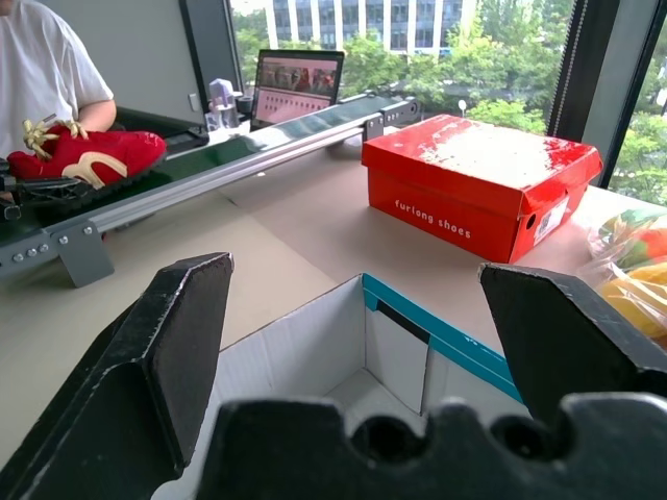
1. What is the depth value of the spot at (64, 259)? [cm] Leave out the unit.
41.2
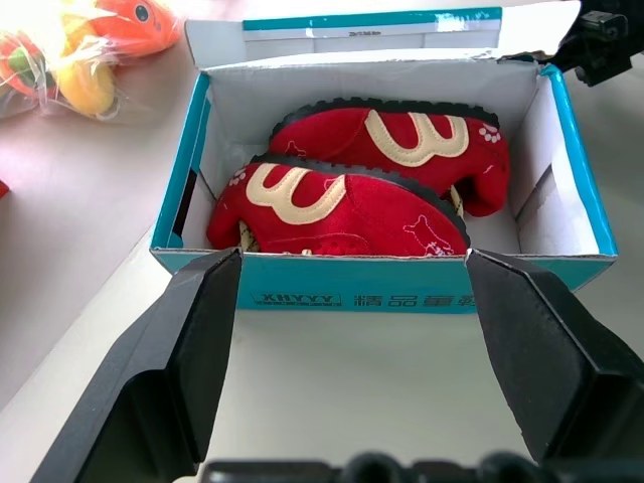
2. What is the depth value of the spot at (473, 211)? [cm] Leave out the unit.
24.9
